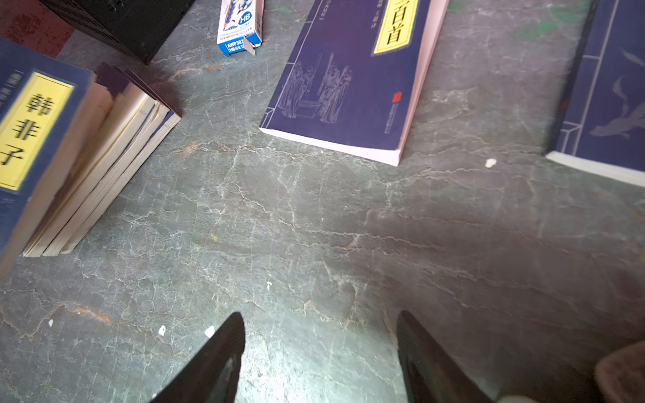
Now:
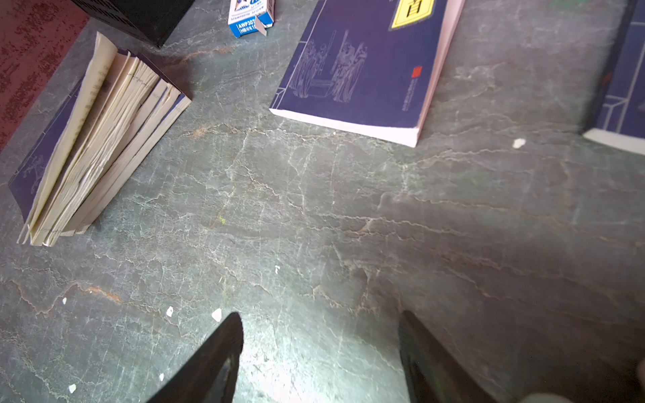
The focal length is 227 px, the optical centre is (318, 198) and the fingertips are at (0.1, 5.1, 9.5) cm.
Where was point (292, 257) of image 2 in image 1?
[284, 273]
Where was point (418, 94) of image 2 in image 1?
[399, 118]
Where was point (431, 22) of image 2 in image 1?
[409, 51]
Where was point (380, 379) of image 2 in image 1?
[369, 389]
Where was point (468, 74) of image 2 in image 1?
[445, 97]
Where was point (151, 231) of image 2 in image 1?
[141, 249]
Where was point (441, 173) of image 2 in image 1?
[422, 190]
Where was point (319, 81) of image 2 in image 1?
[306, 101]
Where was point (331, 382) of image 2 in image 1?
[323, 394]
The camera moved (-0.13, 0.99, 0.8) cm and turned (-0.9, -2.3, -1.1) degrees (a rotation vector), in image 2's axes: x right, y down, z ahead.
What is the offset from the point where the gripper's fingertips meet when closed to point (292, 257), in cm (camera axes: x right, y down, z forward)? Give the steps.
In image 1: (284, 273)
Lens distortion: small, but non-square pixels can throw off triangulation
Depth ≈ 17.2 cm
Right of the camera ≈ -1.9 cm
Down from the camera ≈ 4.1 cm
From the fingertips = (right, down, depth) − fingertips = (-1.9, 4.1, 17.2) − (0.1, 5.1, 9.5) = (-2.0, -1.0, 7.7) cm
Would closing now pinch that exact spot? no
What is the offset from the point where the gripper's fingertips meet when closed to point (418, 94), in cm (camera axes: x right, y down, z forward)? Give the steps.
In image 1: (399, 118)
Lens distortion: small
Without the rotation = (399, 118) rotated by (0.9, 2.3, 1.1) degrees = (412, 114)
Shift in y = 114 − 94 = 20 px
Pixels from centre = 114 − 198 = -84 px
Depth = (focal length × move down − pixels from centre × move ahead) / shift = (227 × 0.99 − (-84) × 0.8) / 20 = (224.73 − (-67.2)) / 20 = 291.93 / 20 = 14.6 cm
Right of the camera ≈ 6.5 cm
Down from the camera ≈ -6.2 cm
From the fingertips = (right, down, depth) − fingertips = (6.5, -6.2, 14.6) − (0.1, 5.1, 9.5) = (6.4, -11.3, 5.1) cm
Would closing now pinch that exact spot? no
